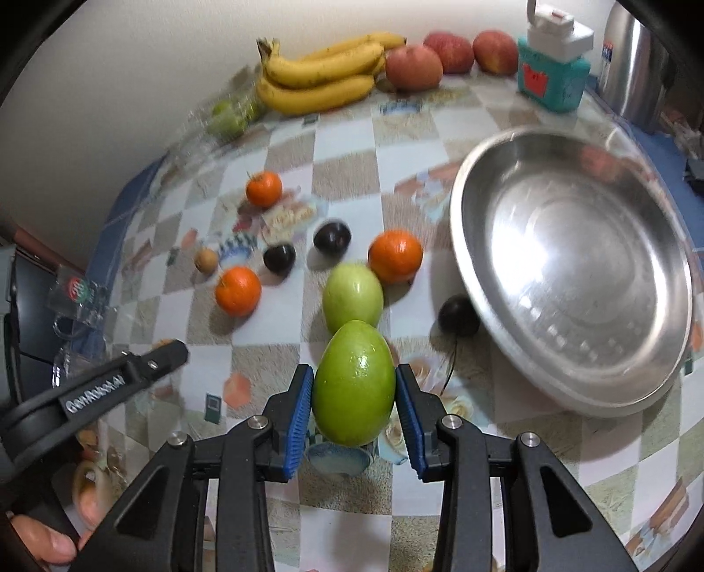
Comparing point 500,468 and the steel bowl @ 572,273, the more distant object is the steel bowl @ 572,273.
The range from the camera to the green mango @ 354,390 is 10.3 cm.
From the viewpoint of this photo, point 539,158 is 17.1 cm away.
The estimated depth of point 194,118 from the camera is 36.5 cm.
